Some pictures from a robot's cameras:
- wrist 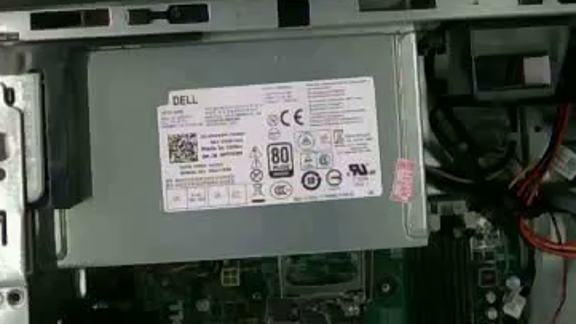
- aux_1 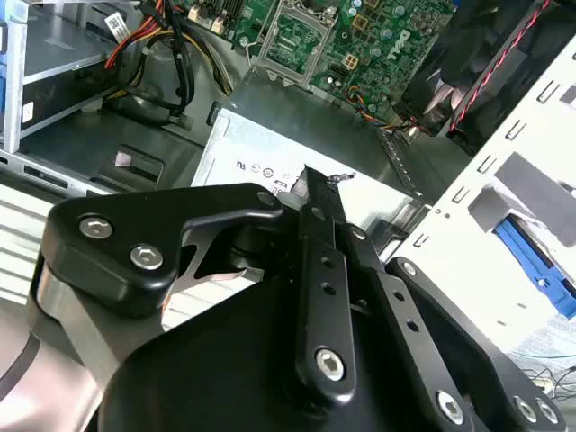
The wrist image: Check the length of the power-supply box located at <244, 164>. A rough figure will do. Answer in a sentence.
It's about 12 centimeters long.
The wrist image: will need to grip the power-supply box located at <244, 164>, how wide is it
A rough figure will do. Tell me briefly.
8 centimeters
